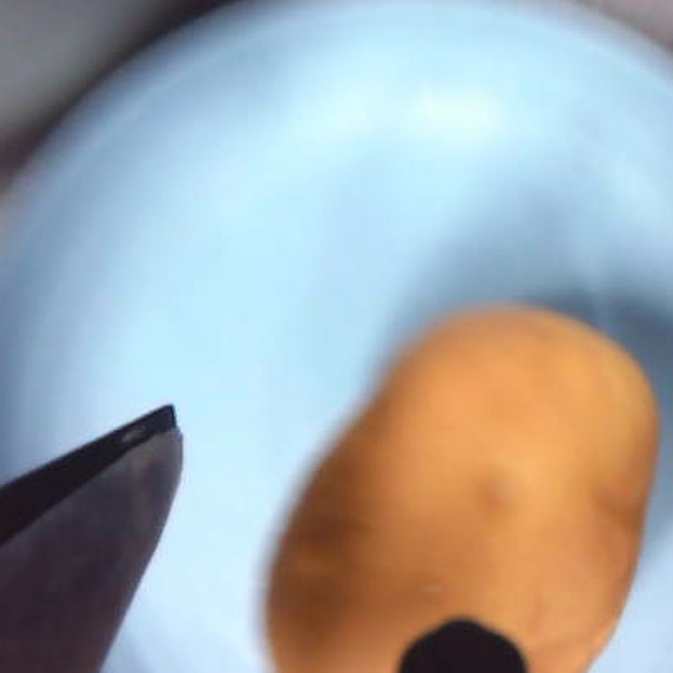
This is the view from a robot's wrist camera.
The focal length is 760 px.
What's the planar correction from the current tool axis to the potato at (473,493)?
right: 4mm, then down: 1mm
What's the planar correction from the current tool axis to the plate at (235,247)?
left: 53mm, then up: 12mm
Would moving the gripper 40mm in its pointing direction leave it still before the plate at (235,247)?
yep
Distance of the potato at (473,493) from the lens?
approximately 118mm
